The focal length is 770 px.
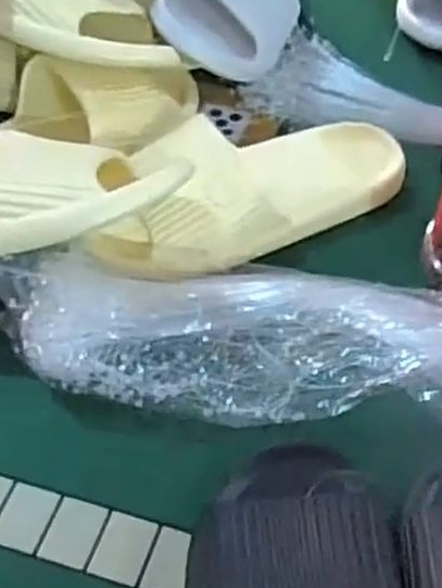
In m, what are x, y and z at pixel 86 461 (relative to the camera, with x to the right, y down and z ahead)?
(-0.082, 0.104, 0.466)

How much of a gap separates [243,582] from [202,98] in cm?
45.8

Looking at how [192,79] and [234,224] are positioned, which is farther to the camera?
[192,79]

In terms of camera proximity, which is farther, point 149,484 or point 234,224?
point 234,224

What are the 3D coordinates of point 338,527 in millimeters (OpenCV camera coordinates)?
(61, 121, 385)

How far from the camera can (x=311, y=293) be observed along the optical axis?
1.702ft

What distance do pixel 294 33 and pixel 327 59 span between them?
43 mm

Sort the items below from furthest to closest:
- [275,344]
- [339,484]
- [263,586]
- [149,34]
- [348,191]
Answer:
1. [149,34]
2. [348,191]
3. [275,344]
4. [339,484]
5. [263,586]

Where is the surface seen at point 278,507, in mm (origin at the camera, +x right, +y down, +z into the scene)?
(31, 115, 403)

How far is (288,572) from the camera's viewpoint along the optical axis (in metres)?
0.361

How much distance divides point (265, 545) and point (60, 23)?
0.404 metres

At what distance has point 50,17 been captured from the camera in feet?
1.903

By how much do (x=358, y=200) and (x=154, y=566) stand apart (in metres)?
0.326

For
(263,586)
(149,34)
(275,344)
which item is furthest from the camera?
(149,34)

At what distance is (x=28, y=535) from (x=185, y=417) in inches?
4.60

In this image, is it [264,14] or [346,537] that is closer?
[346,537]

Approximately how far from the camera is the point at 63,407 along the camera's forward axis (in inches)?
19.39

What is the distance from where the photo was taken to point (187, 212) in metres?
0.546

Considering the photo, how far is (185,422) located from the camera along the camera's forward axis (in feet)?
1.591

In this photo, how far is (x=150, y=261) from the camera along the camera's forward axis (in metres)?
0.554

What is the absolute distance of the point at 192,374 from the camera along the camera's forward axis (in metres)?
0.485

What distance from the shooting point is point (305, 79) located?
0.713 meters

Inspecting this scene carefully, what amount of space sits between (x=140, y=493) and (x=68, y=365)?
9.2cm
